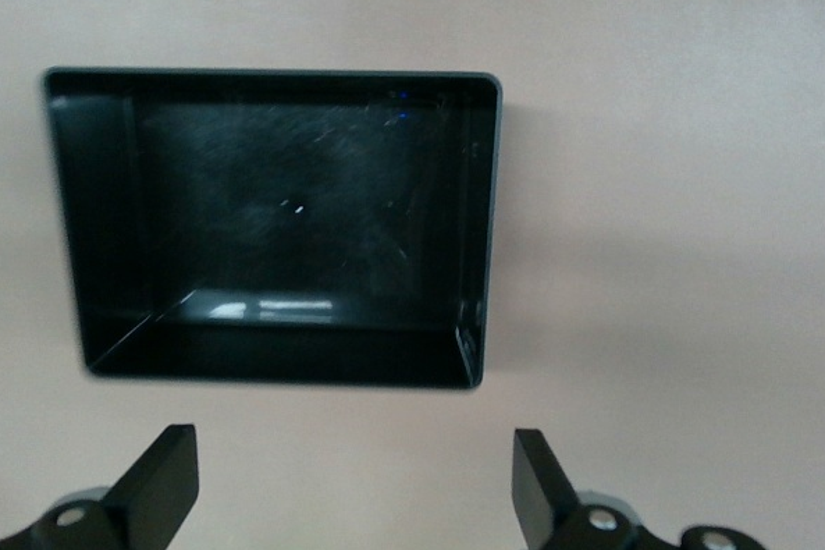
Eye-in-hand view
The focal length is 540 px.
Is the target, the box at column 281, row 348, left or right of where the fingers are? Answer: Left
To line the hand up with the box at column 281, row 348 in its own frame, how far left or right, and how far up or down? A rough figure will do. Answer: 85 mm to the left, then 64 mm down
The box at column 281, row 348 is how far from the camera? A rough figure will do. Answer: Approx. 466 mm
